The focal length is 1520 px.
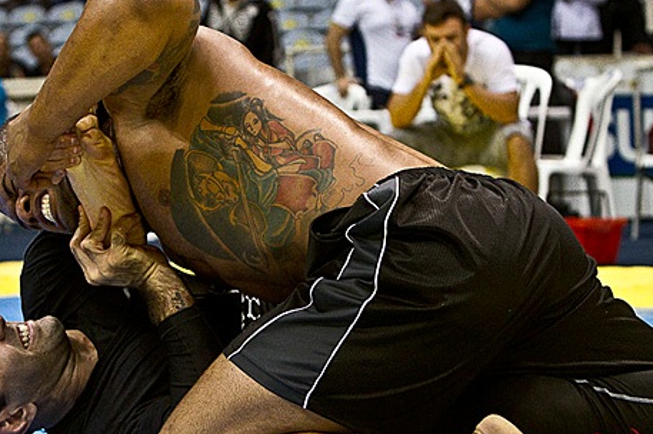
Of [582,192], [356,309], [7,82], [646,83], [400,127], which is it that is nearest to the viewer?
[356,309]

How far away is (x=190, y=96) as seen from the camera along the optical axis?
2855 mm

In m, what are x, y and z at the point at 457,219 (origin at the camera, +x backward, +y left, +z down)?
(-2.63, -0.23, 0.00)

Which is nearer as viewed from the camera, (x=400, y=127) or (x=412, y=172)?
(x=412, y=172)

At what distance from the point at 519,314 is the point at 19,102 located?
10.7 meters

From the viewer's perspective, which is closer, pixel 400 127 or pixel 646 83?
pixel 400 127

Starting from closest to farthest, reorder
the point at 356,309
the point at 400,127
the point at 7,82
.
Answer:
the point at 356,309 < the point at 400,127 < the point at 7,82

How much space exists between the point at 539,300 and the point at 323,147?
1.62 feet

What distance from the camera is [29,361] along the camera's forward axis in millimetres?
2910

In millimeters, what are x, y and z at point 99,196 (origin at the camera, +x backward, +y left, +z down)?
(-2922, 439, -40)

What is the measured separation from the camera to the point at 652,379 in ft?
9.26

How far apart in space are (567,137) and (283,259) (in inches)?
280

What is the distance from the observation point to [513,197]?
272 cm

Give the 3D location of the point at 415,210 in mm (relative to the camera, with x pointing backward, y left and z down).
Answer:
(-2650, -154, -11)

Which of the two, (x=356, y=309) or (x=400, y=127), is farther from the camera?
(x=400, y=127)

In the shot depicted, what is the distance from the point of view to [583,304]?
9.14 feet

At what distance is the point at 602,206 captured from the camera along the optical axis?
1013 cm

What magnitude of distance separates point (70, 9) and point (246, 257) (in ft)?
41.6

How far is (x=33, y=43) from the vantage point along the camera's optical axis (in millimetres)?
13464

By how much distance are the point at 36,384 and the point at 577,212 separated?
7.29m

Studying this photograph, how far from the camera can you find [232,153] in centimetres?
286

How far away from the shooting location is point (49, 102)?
268cm

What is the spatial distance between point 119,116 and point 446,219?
678 mm
